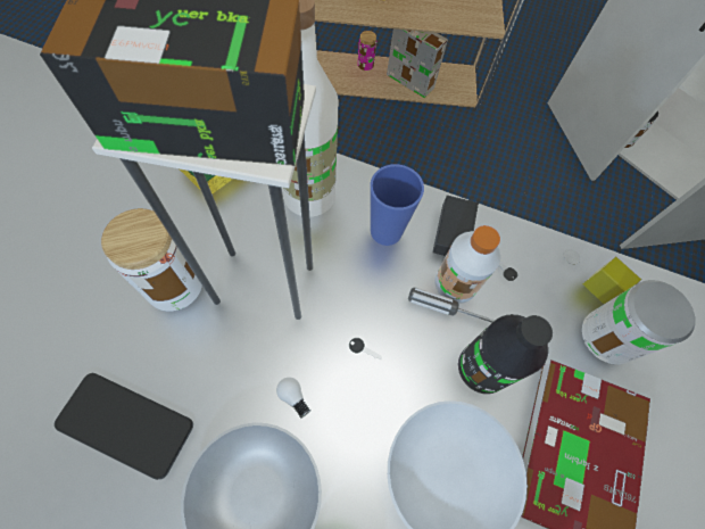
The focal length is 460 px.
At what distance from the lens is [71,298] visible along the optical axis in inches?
23.13

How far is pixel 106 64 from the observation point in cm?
24.0

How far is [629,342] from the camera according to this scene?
52.2 cm

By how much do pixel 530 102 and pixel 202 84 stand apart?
168.1cm

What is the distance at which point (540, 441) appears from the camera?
1.707 ft

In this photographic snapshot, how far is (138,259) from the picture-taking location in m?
0.463

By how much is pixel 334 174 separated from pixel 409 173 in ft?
0.341

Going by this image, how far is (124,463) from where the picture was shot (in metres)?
0.504

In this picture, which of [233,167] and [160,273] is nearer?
[233,167]

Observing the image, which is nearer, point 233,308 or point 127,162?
point 127,162

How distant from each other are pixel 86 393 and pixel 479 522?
0.464m

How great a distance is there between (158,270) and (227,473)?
0.237 metres

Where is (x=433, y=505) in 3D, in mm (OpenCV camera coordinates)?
(90, 266, 505)

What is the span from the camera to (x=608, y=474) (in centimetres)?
50.9

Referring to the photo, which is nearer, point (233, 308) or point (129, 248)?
point (129, 248)

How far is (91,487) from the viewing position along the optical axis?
499 millimetres

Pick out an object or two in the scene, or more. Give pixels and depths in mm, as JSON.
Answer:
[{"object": "block", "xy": [611, 280], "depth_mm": 585}, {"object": "box", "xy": [454, 222], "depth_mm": 632}, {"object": "bottle", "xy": [469, 264], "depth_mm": 524}, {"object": "jar", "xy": [149, 259], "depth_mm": 466}]

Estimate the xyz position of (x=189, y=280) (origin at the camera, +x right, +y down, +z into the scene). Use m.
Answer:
(-0.196, 0.019, 0.551)
